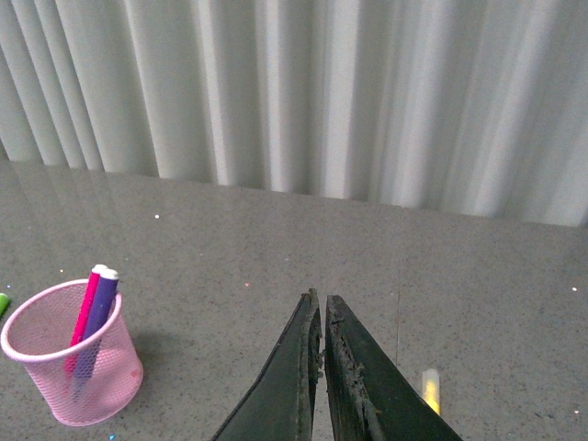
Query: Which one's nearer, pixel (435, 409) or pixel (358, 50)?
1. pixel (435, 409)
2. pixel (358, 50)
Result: 1. pixel (435, 409)
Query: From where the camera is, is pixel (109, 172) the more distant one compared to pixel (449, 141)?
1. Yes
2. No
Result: 1. Yes
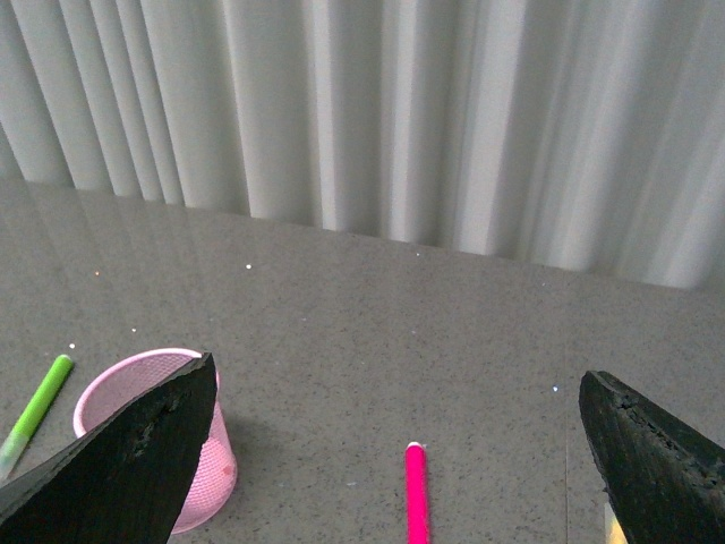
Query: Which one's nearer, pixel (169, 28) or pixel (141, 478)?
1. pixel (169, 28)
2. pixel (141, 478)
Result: 2. pixel (141, 478)
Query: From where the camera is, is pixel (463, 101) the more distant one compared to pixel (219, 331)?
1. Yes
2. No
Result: 1. Yes
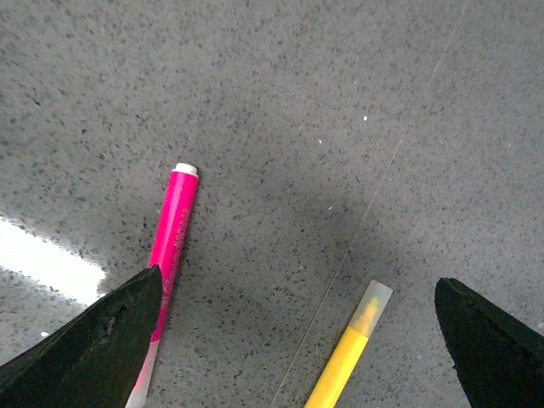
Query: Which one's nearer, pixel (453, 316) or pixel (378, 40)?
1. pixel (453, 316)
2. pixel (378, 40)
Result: 1. pixel (453, 316)
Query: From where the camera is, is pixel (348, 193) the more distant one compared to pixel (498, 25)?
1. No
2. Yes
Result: 1. No
